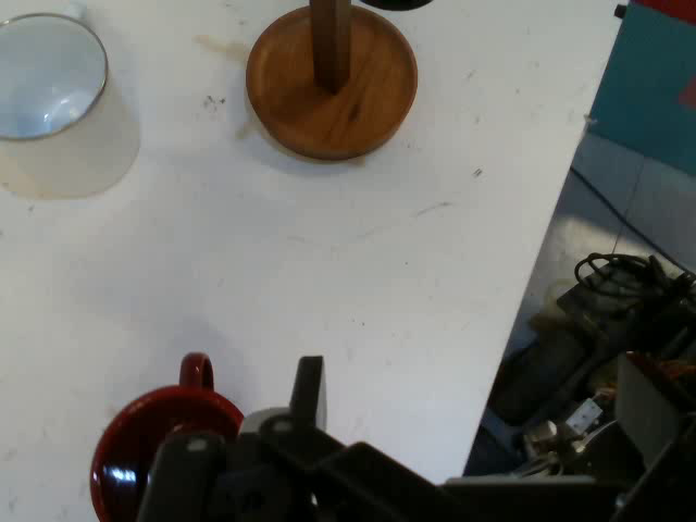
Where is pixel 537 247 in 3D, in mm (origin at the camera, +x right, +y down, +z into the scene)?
(153, -11, 535)

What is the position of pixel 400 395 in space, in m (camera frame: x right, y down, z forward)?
(0.039, 0.101, 0.492)

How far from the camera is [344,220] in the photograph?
0.542 m

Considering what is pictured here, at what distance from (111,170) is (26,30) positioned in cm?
11.6

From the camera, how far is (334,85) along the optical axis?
555 millimetres

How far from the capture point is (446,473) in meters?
0.474

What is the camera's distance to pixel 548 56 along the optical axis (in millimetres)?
601

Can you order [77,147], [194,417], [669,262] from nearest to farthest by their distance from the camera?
[194,417] < [77,147] < [669,262]

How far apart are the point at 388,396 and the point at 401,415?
1.7cm

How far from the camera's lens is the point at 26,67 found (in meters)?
0.513

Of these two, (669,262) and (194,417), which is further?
(669,262)

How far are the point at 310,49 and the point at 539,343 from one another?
59.1 cm

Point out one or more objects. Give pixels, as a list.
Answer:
- red mug [152,446]

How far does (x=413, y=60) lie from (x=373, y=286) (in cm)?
20.7

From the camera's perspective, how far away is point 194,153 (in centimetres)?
56.5

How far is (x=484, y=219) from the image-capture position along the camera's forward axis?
0.543m

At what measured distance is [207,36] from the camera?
60.9 cm

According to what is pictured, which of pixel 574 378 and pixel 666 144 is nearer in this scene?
pixel 574 378
